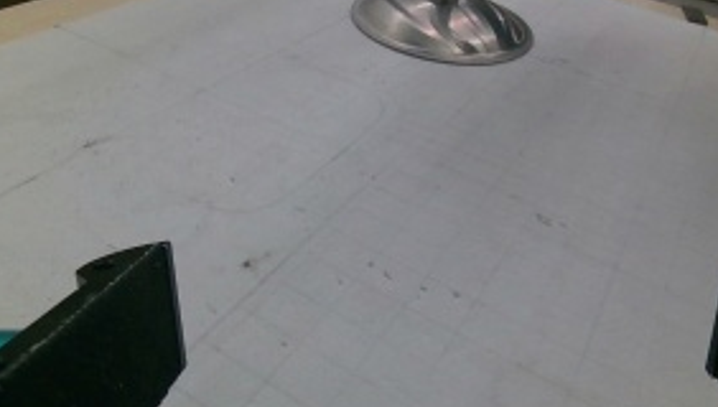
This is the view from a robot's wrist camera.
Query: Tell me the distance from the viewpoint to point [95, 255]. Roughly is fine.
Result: 234 millimeters
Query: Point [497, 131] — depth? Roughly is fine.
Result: 350 millimeters
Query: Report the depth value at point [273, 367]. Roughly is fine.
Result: 199 millimeters
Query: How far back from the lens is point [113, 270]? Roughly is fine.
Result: 83 millimeters
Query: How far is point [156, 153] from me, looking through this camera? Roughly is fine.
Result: 293 millimeters
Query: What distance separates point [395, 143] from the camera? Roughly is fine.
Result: 325 millimeters
